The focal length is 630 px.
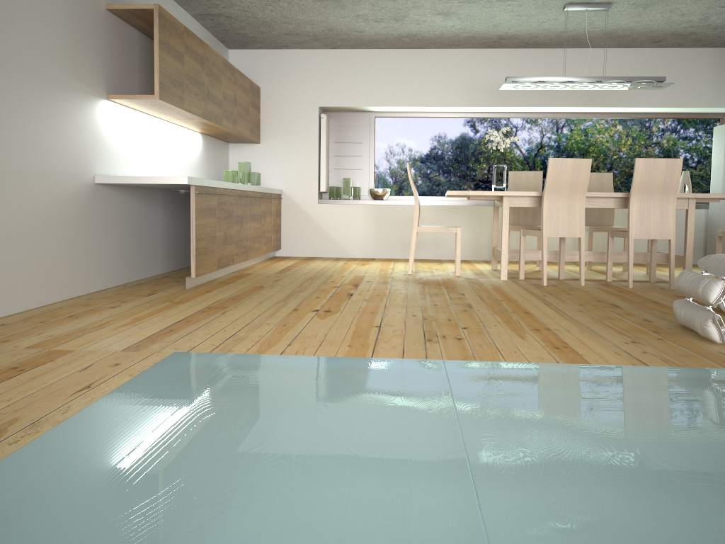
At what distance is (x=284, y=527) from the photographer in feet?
3.92

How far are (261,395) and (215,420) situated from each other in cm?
26

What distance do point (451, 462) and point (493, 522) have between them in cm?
29

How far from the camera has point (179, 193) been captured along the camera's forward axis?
592 cm

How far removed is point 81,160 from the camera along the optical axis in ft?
13.5

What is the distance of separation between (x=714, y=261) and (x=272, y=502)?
2.73 metres

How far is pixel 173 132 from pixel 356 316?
124 inches

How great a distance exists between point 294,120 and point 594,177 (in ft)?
11.4

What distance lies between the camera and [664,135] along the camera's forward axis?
298 inches

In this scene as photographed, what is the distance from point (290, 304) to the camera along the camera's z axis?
391cm

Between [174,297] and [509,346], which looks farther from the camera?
[174,297]

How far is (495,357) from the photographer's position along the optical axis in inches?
102

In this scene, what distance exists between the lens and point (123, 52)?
15.4 feet

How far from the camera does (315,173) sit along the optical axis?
7.48m

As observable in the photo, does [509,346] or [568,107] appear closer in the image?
[509,346]

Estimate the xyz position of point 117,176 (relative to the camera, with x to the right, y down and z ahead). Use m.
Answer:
(-1.67, -0.52, 4.28)

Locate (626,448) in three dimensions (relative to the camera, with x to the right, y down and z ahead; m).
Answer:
(0.68, 0.50, 1.62)

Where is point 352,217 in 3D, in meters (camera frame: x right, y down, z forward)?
(-0.12, -0.43, 7.49)

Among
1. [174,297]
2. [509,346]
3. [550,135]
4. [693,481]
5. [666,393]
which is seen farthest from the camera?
[550,135]

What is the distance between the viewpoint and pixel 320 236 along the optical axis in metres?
7.53

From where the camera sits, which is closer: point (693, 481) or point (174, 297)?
point (693, 481)

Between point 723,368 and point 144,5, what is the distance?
4.14m

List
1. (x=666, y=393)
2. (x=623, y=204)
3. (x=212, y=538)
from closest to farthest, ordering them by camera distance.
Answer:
(x=212, y=538)
(x=666, y=393)
(x=623, y=204)
